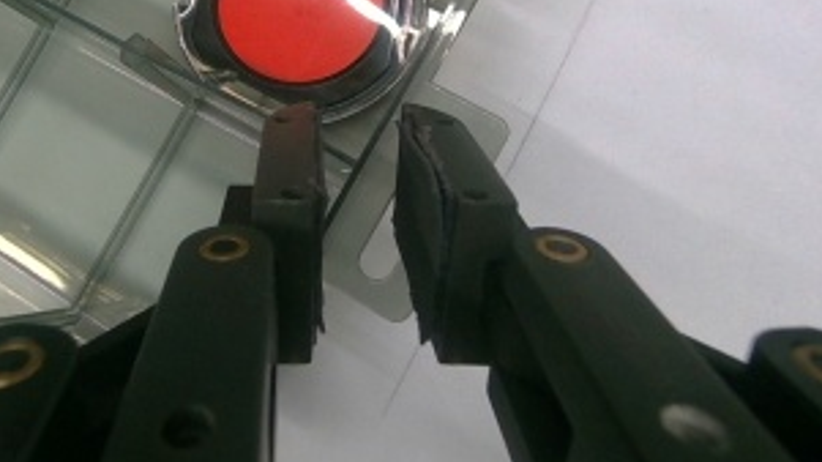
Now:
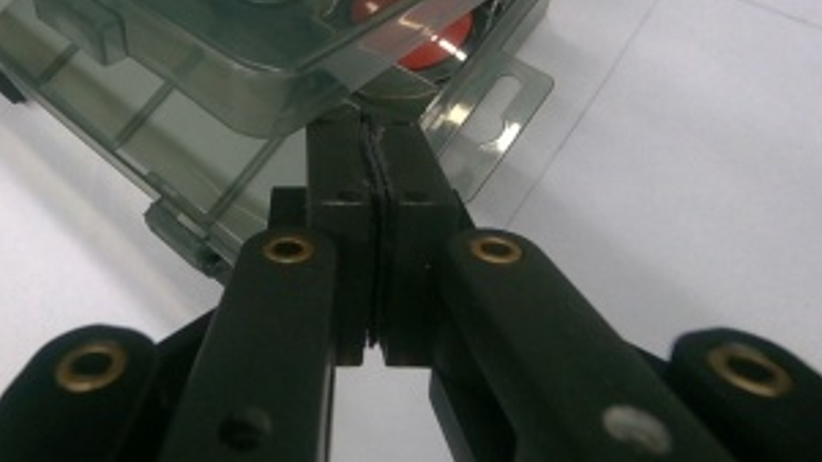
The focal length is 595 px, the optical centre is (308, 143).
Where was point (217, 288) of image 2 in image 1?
hidden
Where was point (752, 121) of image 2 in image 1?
[746, 106]
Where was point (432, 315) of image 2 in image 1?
on the gripper
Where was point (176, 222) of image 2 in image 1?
hidden
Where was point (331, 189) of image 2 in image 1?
on the gripper
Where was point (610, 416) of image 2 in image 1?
on the gripper
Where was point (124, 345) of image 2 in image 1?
on the gripper
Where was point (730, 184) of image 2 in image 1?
[722, 195]
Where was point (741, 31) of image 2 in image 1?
out of view
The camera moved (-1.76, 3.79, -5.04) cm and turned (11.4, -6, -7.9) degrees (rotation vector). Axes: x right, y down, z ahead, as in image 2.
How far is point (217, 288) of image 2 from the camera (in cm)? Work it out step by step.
In image 1: hidden, so can't triangulate
Estimated depth ≈ 18.3 cm
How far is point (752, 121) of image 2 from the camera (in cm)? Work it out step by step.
In image 1: (746, 106)
Lens distortion: small
Corrected for the turn = (746, 106) rotated by (-11.4, 6, 7.9) degrees = (853, 299)
Disparity in y = 299 − 121 = 178 px
Pixels from centre = 299 − 143 = 156 px
Depth = (focal length × move down − pixels from centre × move ahead) ÷ disparity = (595 × 3.79 − 156 × (-5.04)) ÷ 178 = (2255.05 − (-786.24)) ÷ 178 = 3041.29 ÷ 178 = 17.1 cm
